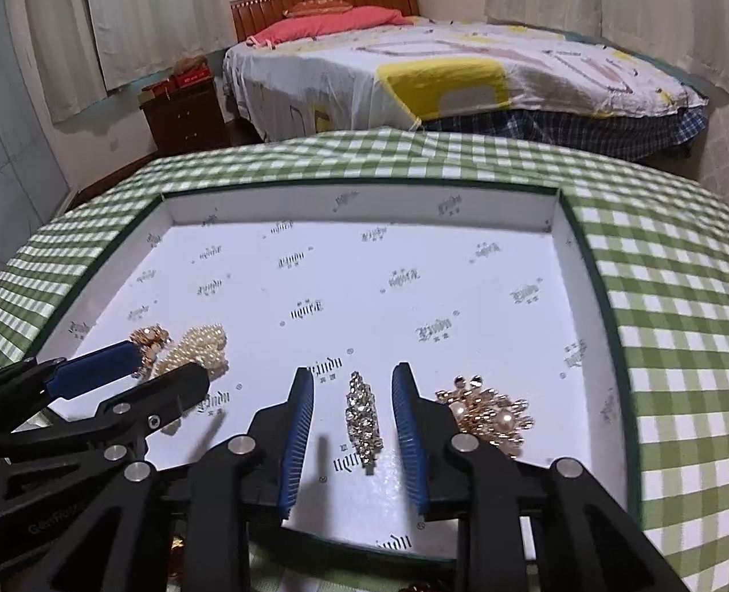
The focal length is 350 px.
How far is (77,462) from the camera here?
0.202 feet

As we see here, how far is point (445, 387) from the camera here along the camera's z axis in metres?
0.153

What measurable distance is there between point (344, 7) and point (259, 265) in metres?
2.153

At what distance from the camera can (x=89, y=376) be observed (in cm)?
13.3

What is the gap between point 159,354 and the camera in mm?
184

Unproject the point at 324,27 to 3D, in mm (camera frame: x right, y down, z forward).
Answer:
(-201, -1471, 1501)

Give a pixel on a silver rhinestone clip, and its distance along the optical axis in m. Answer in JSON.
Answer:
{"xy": [363, 423], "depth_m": 0.140}

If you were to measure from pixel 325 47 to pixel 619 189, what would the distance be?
778mm

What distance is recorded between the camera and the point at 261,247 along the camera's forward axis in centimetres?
24.4

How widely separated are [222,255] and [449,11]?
8.365 feet

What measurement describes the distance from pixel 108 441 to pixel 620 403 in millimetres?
180

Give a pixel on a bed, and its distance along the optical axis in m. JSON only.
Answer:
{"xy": [448, 70], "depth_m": 0.414}

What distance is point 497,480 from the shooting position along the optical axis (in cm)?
6.5

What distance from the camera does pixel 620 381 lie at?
0.359 feet

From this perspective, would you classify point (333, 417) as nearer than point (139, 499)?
No

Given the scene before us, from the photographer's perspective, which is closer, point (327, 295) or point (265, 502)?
point (265, 502)

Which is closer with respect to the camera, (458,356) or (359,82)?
(458,356)

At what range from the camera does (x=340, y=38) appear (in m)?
1.216

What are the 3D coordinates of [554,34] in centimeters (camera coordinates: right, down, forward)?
(91.2, -122.1, 112.4)
